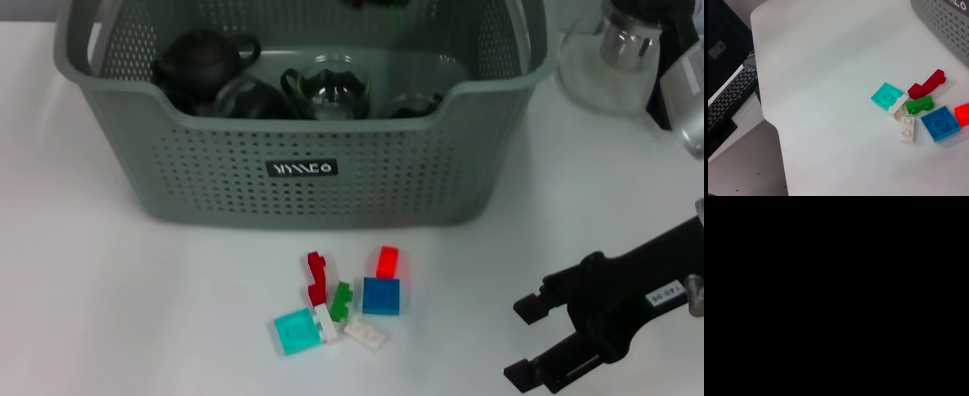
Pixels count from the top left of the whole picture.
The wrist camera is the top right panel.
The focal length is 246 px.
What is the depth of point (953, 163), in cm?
26.6
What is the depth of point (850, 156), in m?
0.32
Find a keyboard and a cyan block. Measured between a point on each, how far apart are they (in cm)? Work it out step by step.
Keyboard: at (728, 98), depth ≈ 83.8 cm
Cyan block: at (887, 96), depth ≈ 33.5 cm
Difference across the image ≈ 44.0 cm
Depth difference = 83.8 − 33.5 = 50.3 cm
Total distance = √(difference across the image² + depth difference²) = √(44.0² + 50.3²) = 66.8 cm
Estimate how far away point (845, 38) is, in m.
0.46
